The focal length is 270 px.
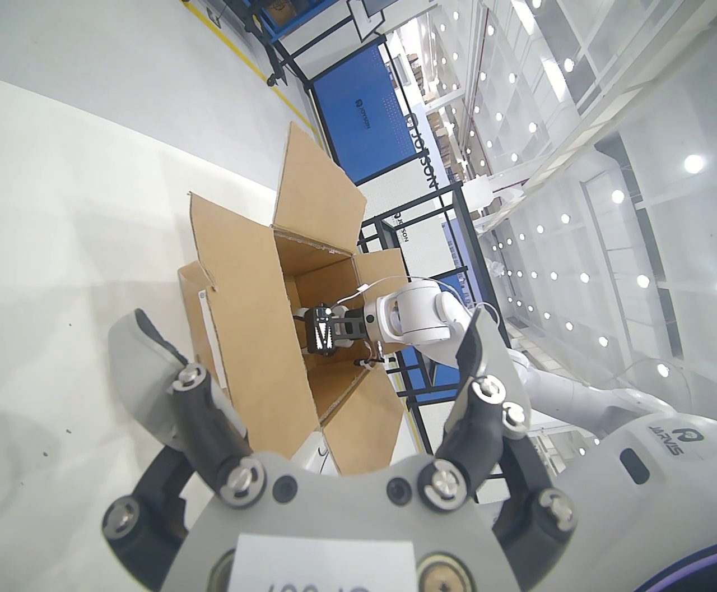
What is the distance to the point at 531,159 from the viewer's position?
192.96 inches

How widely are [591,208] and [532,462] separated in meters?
6.11

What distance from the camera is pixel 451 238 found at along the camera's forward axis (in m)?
2.90

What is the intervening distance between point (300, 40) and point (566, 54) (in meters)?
3.83

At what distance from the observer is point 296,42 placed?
2.60m

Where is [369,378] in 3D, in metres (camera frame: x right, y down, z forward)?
(0.048, 0.136, 0.472)

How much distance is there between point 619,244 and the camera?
394.6cm

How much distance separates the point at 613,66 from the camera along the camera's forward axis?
301.0cm

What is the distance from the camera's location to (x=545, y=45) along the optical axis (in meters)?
3.56

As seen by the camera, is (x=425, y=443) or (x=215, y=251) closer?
(x=215, y=251)

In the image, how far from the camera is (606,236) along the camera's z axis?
13.651ft

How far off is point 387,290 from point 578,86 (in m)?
5.45

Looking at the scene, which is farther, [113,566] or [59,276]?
[59,276]

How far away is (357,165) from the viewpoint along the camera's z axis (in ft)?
10.40

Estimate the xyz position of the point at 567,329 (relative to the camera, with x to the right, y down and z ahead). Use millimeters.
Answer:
(4725, 601, 5441)

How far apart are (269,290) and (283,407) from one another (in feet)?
0.36

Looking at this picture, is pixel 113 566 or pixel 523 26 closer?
pixel 113 566

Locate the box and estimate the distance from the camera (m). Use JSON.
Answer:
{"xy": [253, 314], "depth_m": 0.227}
